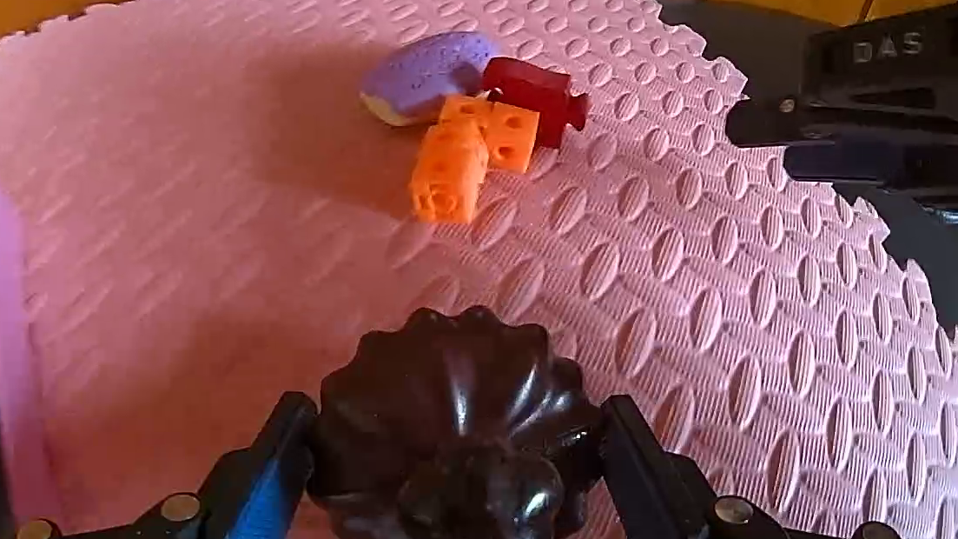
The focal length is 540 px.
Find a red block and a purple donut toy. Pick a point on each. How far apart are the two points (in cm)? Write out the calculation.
Red block: at (534, 89), depth ≈ 21.3 cm
Purple donut toy: at (428, 76), depth ≈ 22.1 cm
Difference across the image ≈ 4.5 cm
Depth difference = 22.1 - 21.3 = 0.8 cm
Straight-line distance = √(difference across the image² + depth difference²) = √(4.5² + 0.8²) = 4.6 cm
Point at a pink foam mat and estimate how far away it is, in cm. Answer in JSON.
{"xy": [677, 262], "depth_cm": 19.7}
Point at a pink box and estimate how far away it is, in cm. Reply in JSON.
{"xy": [3, 280], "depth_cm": 13.9}
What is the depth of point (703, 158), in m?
0.241
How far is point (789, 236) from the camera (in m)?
0.211
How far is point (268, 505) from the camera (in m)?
0.083
